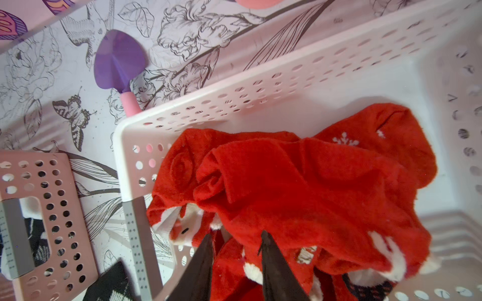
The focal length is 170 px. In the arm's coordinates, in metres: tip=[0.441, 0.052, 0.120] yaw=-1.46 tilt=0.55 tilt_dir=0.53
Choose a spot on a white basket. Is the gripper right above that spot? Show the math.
White basket: at (399, 60)
Where the gripper would land: (244, 229)
Offset right in the picture ≈ 0.132 m
Offset up in the picture ≈ 0.129 m
Picture right, in the arm's axes = (cos(yaw), sin(yaw)) = (cos(-1.46), sin(-1.46)) = (0.111, -0.994)
Picture up, in the arm's axes = (-sin(yaw), cos(yaw)) = (0.994, 0.111)
Move = offset right × picture right + offset up × picture up = 0.132 × (0.111, -0.994) + 0.129 × (0.994, 0.111) = (0.143, -0.117) m
Target = tip + move = (0.441, 0.052) + (0.143, -0.117) = (0.584, -0.065) m
Length of the move = √(0.143² + (-0.117)²) = 0.185 m
Lined up (within 0.02 m)? 0.185 ≥ 0.02, so no
